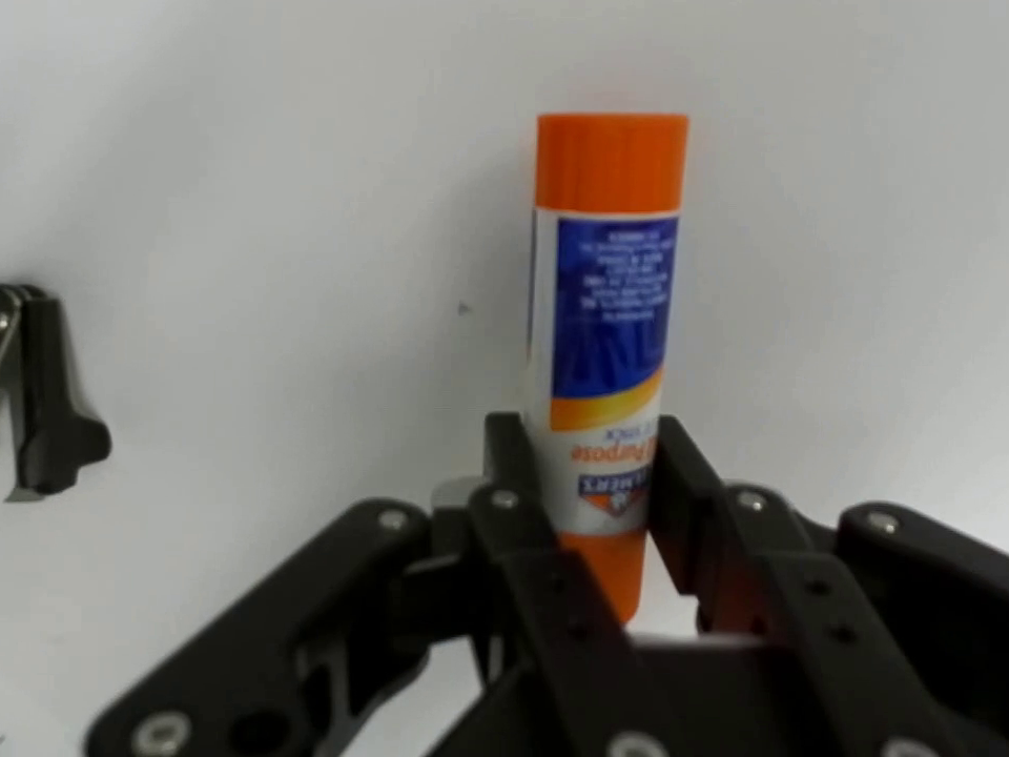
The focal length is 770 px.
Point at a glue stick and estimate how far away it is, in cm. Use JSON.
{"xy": [609, 154], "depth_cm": 12.9}
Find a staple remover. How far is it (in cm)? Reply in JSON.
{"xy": [1, 353], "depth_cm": 20.0}
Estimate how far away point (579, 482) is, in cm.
14.9
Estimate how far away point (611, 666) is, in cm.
8.2
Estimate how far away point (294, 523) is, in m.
0.223
